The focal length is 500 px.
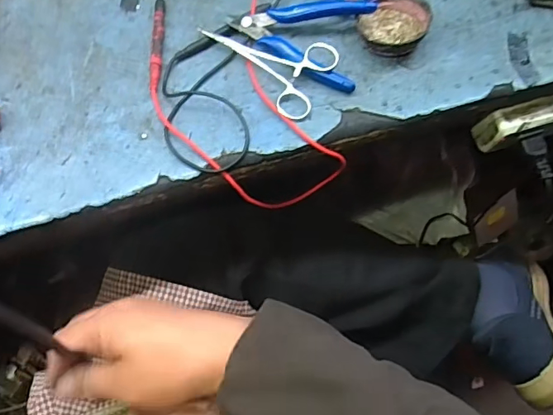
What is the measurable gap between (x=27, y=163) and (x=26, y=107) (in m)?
0.06

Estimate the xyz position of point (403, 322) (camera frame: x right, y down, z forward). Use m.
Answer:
(0.138, 0.126, 0.555)

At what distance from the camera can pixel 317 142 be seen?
40.4 cm

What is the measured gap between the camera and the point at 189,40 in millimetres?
440

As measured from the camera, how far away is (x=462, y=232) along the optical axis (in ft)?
3.24

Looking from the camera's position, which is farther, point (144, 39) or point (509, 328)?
point (509, 328)

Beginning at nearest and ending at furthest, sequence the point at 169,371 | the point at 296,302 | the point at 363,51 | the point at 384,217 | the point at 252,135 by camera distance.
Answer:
the point at 169,371 → the point at 252,135 → the point at 363,51 → the point at 296,302 → the point at 384,217

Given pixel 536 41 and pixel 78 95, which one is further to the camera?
pixel 536 41

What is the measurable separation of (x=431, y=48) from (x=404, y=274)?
0.798ft

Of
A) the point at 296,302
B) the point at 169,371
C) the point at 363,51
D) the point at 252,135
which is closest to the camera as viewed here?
the point at 169,371

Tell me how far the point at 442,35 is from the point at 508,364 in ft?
1.17

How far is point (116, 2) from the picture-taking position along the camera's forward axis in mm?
451

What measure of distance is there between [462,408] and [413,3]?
12.95 inches

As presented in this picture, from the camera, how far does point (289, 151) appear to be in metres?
0.40

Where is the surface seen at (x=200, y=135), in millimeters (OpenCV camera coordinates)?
(-62, -59, 399)

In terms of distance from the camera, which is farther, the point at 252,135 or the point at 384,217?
the point at 384,217

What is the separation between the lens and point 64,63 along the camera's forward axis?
1.386ft

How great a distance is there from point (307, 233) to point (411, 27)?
0.62 m

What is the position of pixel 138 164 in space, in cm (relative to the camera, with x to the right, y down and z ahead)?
(-10.9, -3.4, 38.8)

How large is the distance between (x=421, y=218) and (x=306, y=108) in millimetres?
626

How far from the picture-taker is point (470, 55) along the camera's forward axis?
0.45m

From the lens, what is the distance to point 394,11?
1.486 feet

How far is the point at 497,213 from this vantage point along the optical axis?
111.8cm
